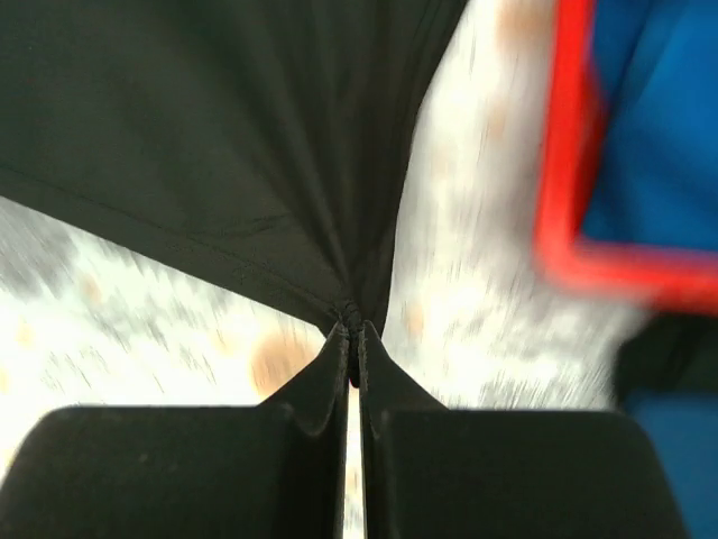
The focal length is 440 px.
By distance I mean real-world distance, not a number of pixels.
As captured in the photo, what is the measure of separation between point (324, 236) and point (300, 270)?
2.6 centimetres

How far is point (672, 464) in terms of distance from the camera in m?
0.19

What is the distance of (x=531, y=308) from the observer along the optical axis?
0.25 meters

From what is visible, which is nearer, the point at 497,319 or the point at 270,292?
the point at 497,319

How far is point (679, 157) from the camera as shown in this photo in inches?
6.75

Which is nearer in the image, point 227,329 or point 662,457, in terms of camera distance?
point 662,457

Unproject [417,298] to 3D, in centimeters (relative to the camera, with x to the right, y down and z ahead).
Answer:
(3.5, 1.4, 26.3)

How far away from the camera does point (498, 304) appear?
254 millimetres

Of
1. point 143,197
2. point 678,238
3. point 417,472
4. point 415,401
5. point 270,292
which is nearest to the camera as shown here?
point 417,472

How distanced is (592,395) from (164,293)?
27.0 cm

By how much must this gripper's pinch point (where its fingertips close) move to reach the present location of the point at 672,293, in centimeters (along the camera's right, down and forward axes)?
(12.3, -1.2, 2.0)

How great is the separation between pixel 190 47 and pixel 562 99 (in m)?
0.25

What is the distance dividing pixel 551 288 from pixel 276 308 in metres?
0.16

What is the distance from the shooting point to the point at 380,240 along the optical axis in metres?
0.27

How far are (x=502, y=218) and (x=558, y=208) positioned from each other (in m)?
0.08

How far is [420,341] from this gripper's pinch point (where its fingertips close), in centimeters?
11.9

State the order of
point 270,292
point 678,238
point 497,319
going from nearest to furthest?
point 678,238, point 497,319, point 270,292

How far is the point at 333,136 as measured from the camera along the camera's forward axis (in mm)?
281

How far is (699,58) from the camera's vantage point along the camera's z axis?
0.557 ft

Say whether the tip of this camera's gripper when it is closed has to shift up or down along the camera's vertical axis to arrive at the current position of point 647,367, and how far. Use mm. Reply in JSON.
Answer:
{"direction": "down", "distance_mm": 28}

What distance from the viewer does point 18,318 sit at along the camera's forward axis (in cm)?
31.4

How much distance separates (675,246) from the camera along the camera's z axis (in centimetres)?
18.7

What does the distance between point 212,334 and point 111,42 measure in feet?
0.72

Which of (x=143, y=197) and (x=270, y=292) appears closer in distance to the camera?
(x=270, y=292)

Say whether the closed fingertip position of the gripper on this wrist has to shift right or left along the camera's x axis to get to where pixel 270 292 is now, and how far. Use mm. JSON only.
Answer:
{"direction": "left", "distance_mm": 54}

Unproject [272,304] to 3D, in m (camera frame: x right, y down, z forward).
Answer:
(-0.054, 0.019, 0.274)

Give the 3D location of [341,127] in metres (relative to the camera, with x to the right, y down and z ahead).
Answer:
(-0.011, -0.093, 0.280)
